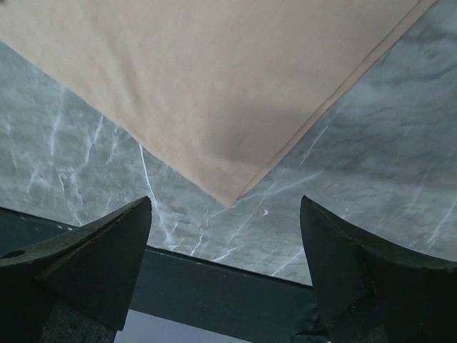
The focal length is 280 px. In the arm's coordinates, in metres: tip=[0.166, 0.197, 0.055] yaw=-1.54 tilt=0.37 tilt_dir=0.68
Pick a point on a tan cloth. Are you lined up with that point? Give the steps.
Tan cloth: at (218, 83)
Where the gripper would land: (242, 161)
Gap right in the picture ≈ -0.014 m
Gap up in the picture ≈ 0.050 m
Picture right, in the arm's axes = (cos(yaw), sin(yaw)) = (cos(-1.54), sin(-1.54)) = (0.031, -1.000)
Picture up, in the arm's axes = (-sin(yaw), cos(yaw)) = (1.000, 0.031)
Move = gap right × picture right + gap up × picture up = -0.014 × (0.031, -1.000) + 0.050 × (1.000, 0.031) = (0.050, 0.016) m
Target = tip + move = (0.166, 0.197) + (0.050, 0.016) = (0.216, 0.213) m
Length of the move = √(0.050² + 0.016²) = 0.052 m
Lined up (within 0.02 m)? 0.052 ≥ 0.02, so no
